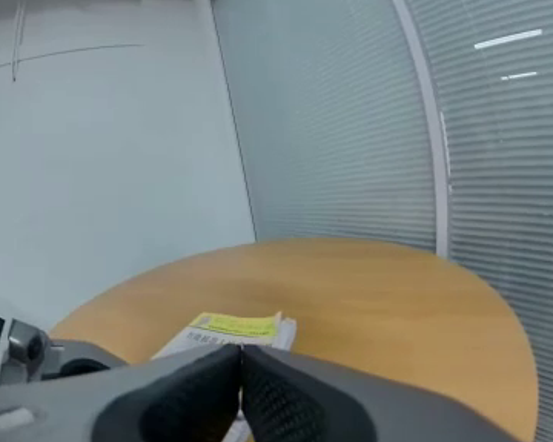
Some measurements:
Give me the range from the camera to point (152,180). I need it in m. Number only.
1.356
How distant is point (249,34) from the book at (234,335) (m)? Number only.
1.442
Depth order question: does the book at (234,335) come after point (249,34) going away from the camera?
no
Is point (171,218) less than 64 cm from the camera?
no
